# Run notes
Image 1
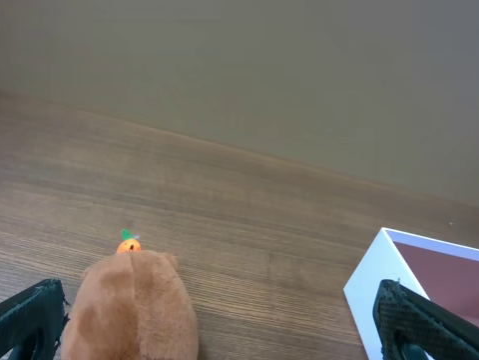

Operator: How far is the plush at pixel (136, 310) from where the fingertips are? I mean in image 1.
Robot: ~12.0 centimetres
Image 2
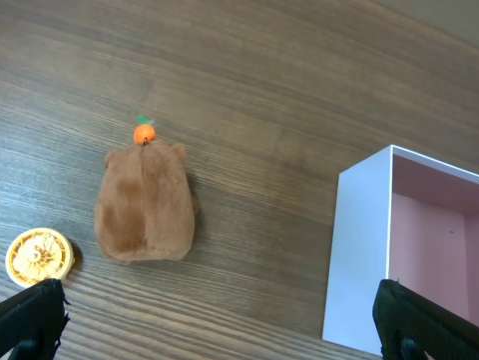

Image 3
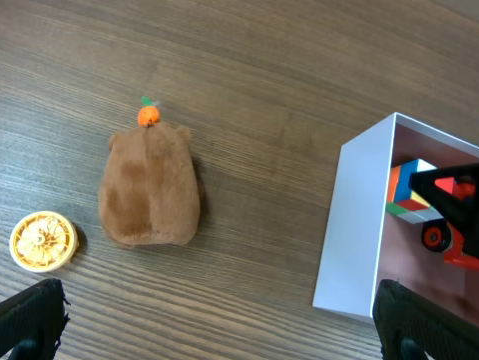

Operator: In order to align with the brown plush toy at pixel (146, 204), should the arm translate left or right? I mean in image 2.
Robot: left
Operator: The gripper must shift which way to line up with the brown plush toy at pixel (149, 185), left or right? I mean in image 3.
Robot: left
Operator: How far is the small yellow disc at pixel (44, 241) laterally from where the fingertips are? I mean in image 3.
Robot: 14.9 centimetres to the left
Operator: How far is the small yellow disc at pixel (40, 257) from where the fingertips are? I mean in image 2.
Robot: ~23.7 centimetres
